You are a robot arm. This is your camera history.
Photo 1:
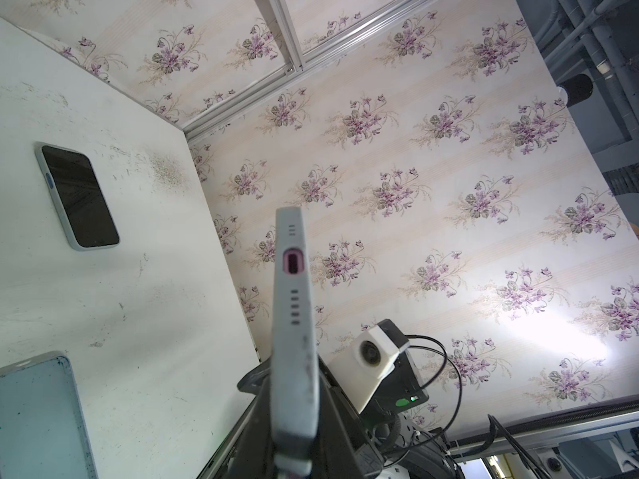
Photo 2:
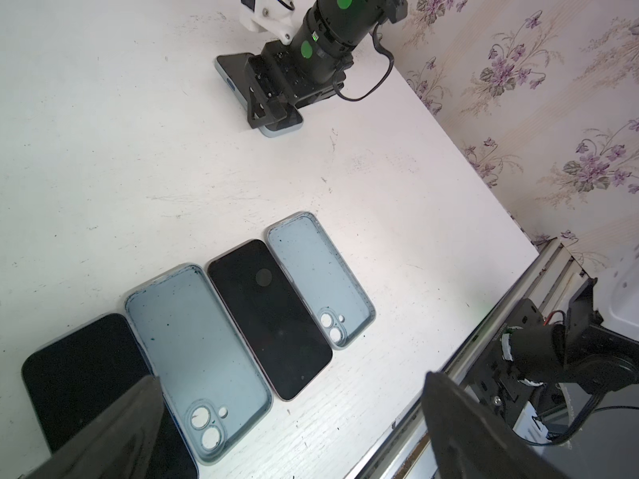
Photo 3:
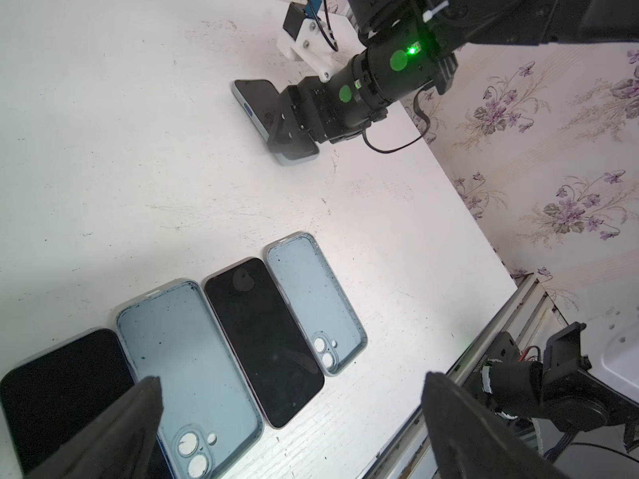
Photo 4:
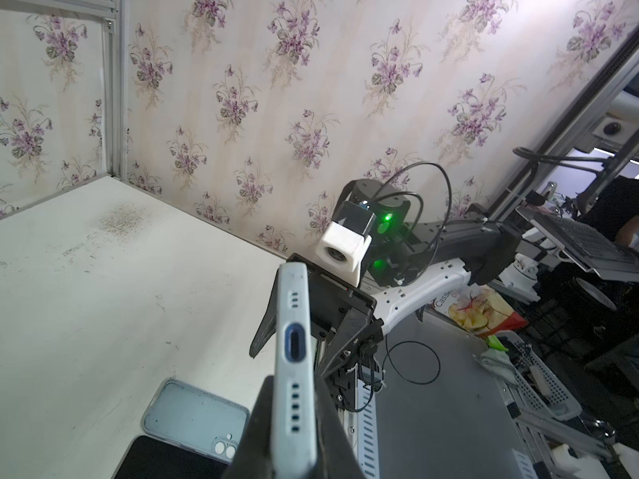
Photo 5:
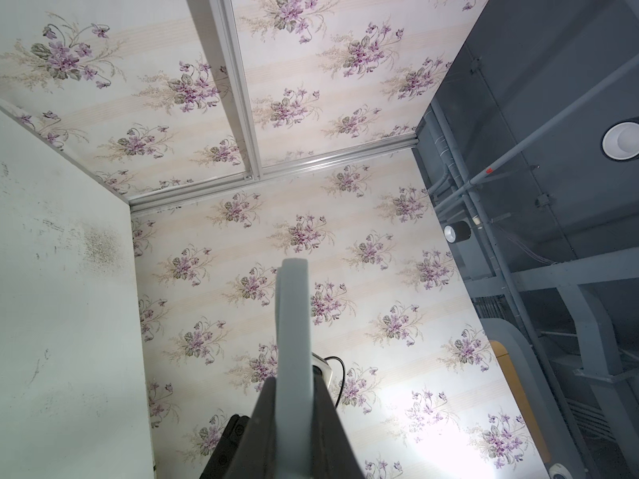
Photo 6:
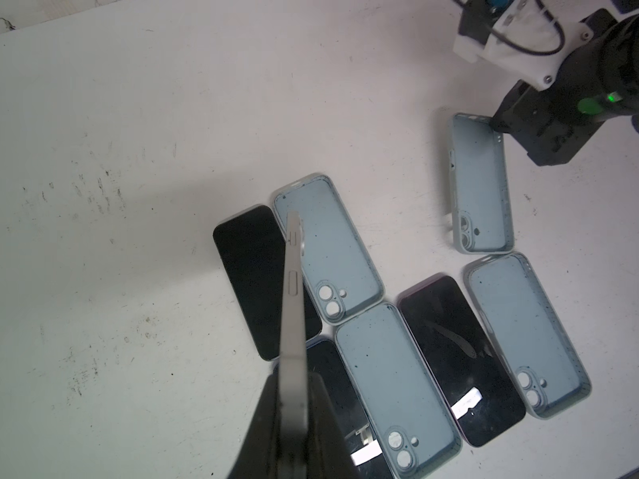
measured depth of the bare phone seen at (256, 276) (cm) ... 29
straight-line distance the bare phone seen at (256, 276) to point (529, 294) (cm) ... 30
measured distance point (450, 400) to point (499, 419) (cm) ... 5
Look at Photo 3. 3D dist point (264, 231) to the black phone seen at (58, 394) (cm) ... 22
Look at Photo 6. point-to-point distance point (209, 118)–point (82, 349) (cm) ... 28
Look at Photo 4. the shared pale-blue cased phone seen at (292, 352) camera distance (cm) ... 8
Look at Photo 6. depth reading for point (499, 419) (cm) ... 29
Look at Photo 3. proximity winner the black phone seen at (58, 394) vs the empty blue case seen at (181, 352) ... black phone
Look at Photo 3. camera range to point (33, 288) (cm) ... 19
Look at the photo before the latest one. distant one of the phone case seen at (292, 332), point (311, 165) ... point (311, 165)
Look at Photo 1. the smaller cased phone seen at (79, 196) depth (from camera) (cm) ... 36
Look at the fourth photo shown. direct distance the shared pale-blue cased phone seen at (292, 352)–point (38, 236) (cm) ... 71
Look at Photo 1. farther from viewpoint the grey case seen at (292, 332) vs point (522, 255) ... point (522, 255)
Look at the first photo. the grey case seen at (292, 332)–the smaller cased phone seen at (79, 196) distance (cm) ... 46
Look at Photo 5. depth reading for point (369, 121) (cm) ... 83
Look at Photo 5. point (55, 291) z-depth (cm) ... 41
